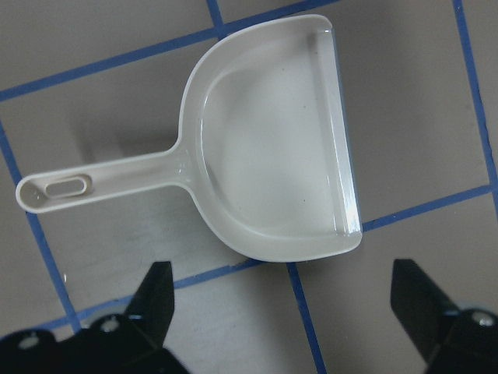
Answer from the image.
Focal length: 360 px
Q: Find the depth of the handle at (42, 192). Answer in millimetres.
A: 341 millimetres
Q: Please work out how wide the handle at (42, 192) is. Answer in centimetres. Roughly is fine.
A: 3 centimetres
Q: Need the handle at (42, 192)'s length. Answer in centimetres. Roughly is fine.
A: 16 centimetres
